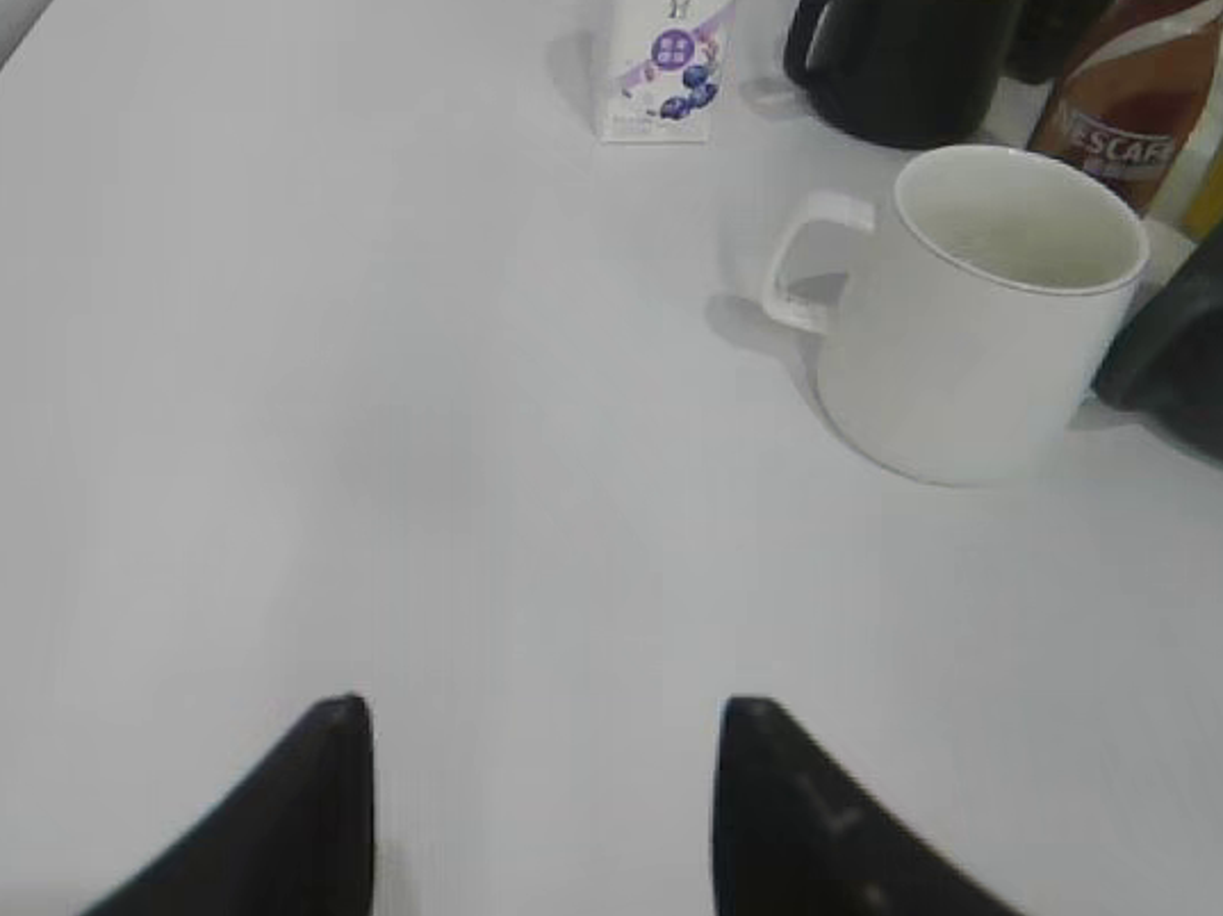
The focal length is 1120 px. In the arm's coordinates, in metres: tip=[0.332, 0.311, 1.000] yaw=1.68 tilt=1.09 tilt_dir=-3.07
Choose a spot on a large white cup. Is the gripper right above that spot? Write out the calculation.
Large white cup: at (969, 331)
Where the gripper would land: below the picture
Offset right in the picture ~ 0.148 m
Offset up in the picture ~ 0.214 m
Picture right, in the arm's axes = (cos(yaw), sin(yaw)) = (cos(1.68), sin(1.68)) = (-0.109, 0.994)
Picture up, in the arm's axes = (-sin(yaw), cos(yaw)) = (-0.994, -0.109)
Move = offset right * picture right + offset up * picture up = 0.148 * (-0.109, 0.994) + 0.214 * (-0.994, -0.109) = (-0.229, 0.124) m
Goal = tip + move = (0.332, 0.311) + (-0.229, 0.124) = (0.103, 0.435) m
Distance to move = sqrt((-0.229)**2 + 0.124**2) = 0.260 m
Lined up (within 0.02 m)? 0.260 >= 0.02, so no
